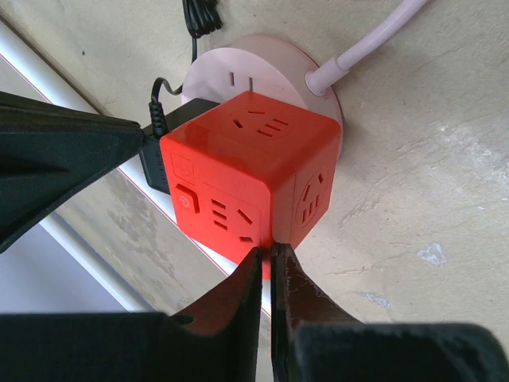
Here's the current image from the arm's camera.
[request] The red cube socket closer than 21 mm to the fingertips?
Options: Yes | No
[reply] No
